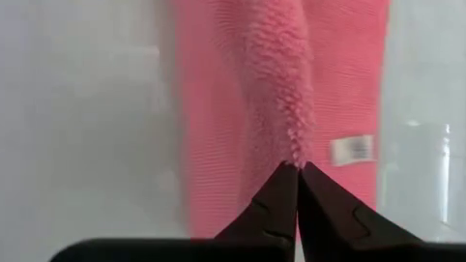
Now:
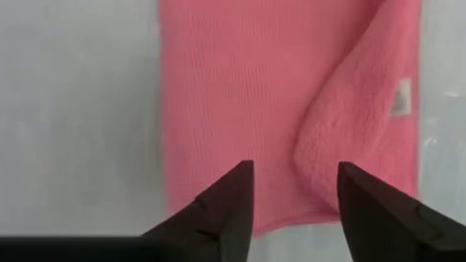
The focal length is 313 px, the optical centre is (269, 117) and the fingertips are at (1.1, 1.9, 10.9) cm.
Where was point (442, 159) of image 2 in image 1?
[403, 185]
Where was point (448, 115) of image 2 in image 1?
[408, 143]
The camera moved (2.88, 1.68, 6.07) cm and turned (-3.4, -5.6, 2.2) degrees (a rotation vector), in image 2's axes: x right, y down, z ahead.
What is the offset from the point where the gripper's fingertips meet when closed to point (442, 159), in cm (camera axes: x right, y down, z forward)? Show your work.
In image 1: (403, 185)
Lens distortion: small, but the point shifts too little to triangulate reliably
Depth ≈ 19.4 cm
Right of the camera = (x - centre x) · depth / focal length = (442 - 269) · 19.4 / 313 = 10.7 cm
Down from the camera = (y - centre y) · depth / focal length = (159 - 117) · 19.4 / 313 = 2.6 cm
Offset = (right, down, depth) - fingertips = (10.7, 2.6, 19.4) - (1.1, 1.9, 10.9) = (9.6, 0.7, 8.5) cm
Between the fingers? no
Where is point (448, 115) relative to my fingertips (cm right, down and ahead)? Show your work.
In image 1: (408, 143)
Lens distortion: small
Corrected for the turn = (408, 143) rotated by (3.4, 5.6, -2.2) degrees = (447, 119)
Disparity in y = 119 - 115 = 4 px, too small to triangulate
Depth ≈ 19.2 cm
Right of the camera = (x - centre x) · depth / focal length = (448 - 269) · 19.2 / 313 = 11.0 cm
Down from the camera = (y - centre y) · depth / focal length = (115 - 117) · 19.2 / 313 = -0.1 cm
Offset = (right, down, depth) - fingertips = (11.0, -0.1, 19.2) - (1.1, 1.9, 10.9) = (9.9, -2.0, 8.3) cm
Between the fingers? no
